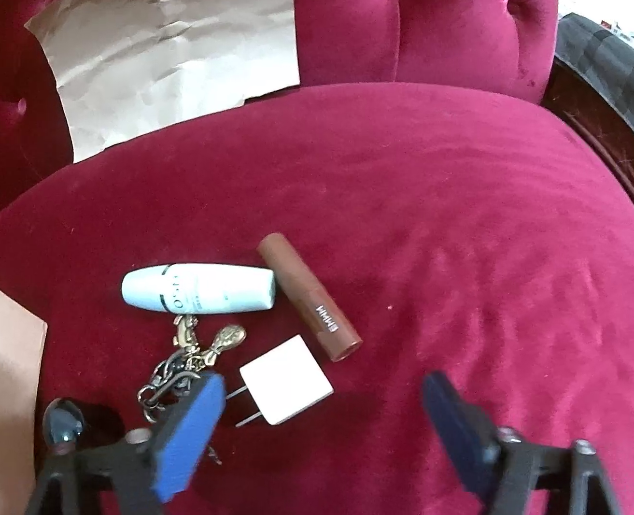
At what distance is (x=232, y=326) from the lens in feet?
0.47

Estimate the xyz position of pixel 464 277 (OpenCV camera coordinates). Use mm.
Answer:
(84, 9, 155)

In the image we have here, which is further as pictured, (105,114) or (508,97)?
(508,97)

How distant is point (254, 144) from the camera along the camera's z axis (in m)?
0.23

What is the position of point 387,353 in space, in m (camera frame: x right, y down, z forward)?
(0.034, 0.046, 0.136)

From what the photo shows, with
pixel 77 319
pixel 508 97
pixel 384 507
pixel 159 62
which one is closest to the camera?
pixel 384 507

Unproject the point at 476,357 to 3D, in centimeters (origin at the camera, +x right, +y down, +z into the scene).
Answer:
(8.2, 5.0, 13.1)

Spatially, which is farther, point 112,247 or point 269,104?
point 269,104

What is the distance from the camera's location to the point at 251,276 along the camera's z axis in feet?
0.46

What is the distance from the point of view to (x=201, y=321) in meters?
0.15

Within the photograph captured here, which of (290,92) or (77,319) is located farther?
(290,92)

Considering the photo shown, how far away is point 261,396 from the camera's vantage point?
10.5 centimetres

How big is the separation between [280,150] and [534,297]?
0.21 m

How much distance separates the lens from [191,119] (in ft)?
0.93

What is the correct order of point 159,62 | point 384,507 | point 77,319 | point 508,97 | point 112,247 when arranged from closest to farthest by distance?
1. point 384,507
2. point 77,319
3. point 112,247
4. point 159,62
5. point 508,97

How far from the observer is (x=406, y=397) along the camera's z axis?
0.407ft

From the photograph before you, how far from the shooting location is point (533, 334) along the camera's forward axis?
0.13m

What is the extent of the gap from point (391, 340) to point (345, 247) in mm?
59

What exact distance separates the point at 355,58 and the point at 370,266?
0.917ft

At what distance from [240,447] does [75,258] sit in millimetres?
202

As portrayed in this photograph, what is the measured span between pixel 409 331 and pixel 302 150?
0.514 ft

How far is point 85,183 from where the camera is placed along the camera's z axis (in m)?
0.25

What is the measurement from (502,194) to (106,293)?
11.46 inches
